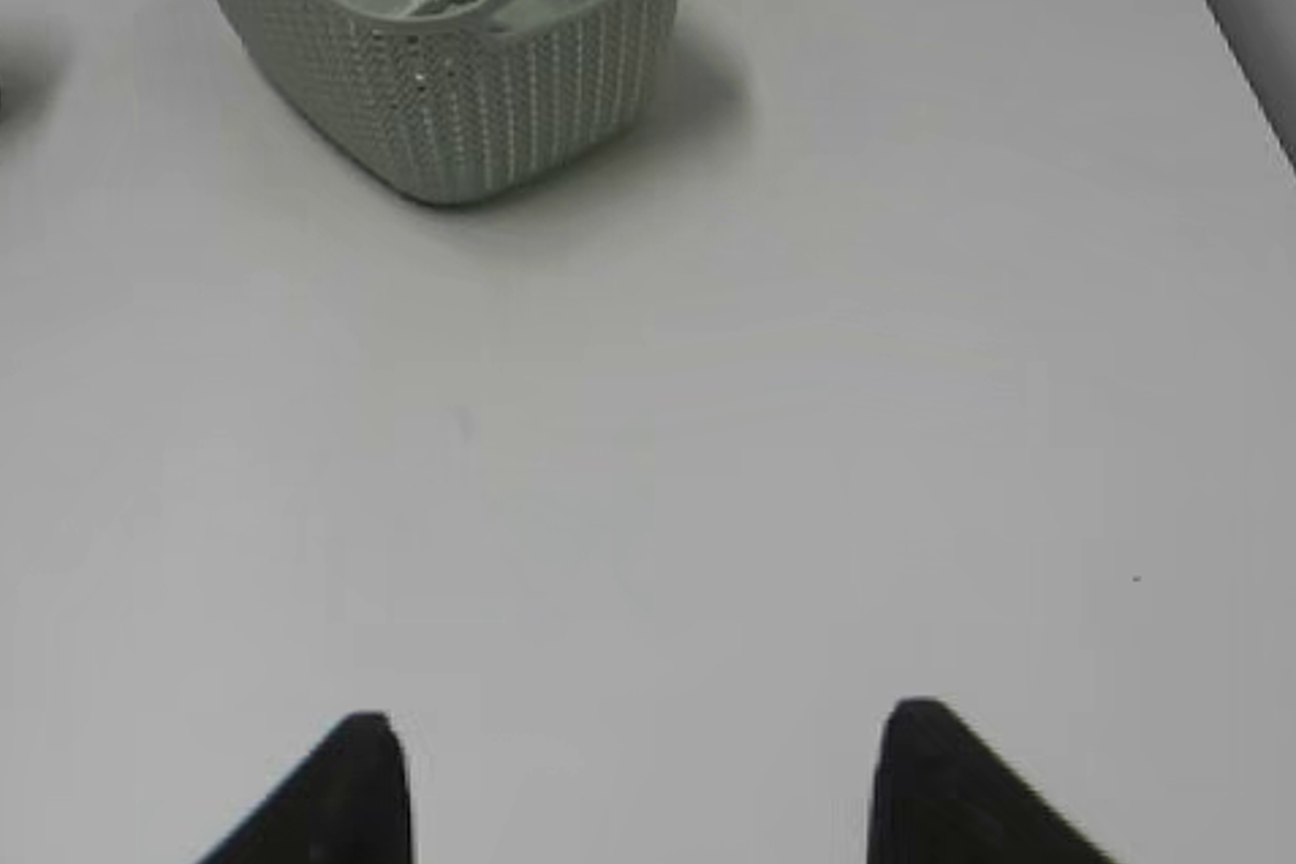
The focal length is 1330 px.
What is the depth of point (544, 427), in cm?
45.7
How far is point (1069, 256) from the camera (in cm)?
50.8
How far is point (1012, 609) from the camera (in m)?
0.411
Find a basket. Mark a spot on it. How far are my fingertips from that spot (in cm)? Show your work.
Where the fingertips would meet: at (647, 810), depth ~ 12.1 cm
Basket: at (465, 58), depth ~ 46.1 cm
Forward = object depth - fingertip depth = 46.1 - 12.1 = 34.0 cm
Right of the fingertips ~ -6.6 cm
Down from the fingertips ~ -18.8 cm
Total distance = sqrt(forward**2 + right**2 + down**2) = sqrt(34.0**2 + (-6.6)**2 + (-18.8)**2) = 39.4 cm
